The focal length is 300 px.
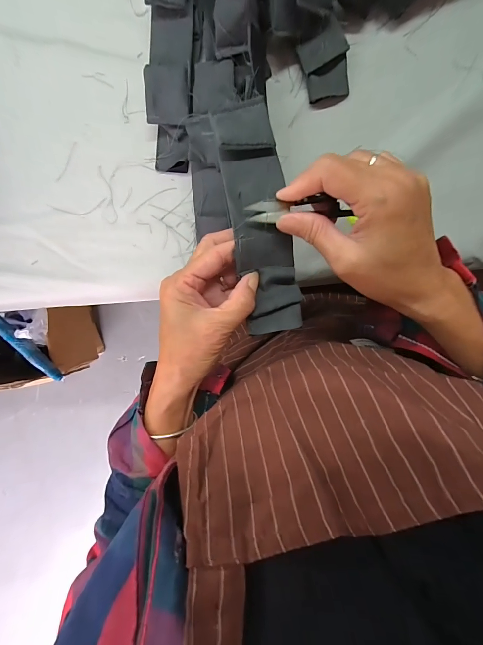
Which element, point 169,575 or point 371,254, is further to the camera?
point 371,254

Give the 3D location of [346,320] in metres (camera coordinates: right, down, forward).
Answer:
(0.137, -0.002, 0.392)

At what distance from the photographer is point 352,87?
31.6 cm

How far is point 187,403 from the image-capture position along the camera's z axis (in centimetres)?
25.0

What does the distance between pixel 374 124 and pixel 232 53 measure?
165 mm

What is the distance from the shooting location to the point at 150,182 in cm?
35.4

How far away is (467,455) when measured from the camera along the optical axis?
134 mm

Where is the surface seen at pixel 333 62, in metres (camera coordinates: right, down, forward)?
(0.094, -0.264, 0.304)

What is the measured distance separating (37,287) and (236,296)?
317mm

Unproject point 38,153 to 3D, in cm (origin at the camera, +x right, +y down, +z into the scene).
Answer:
(-24.1, -20.1, 35.8)

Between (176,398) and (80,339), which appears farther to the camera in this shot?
(80,339)

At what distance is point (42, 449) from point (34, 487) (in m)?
0.219

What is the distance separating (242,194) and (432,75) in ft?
0.874

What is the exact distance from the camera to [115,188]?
1.178 ft

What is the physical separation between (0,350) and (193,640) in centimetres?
130.6

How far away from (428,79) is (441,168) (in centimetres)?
9.1

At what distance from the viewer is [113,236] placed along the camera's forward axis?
366 millimetres

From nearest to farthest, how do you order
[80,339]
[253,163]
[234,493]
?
[234,493]
[253,163]
[80,339]

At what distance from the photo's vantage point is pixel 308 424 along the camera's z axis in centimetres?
18.9

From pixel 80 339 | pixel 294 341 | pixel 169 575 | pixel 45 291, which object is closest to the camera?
pixel 169 575

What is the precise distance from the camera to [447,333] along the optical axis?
21.8cm

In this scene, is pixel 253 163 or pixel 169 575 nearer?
pixel 169 575

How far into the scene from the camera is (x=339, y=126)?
0.329 meters
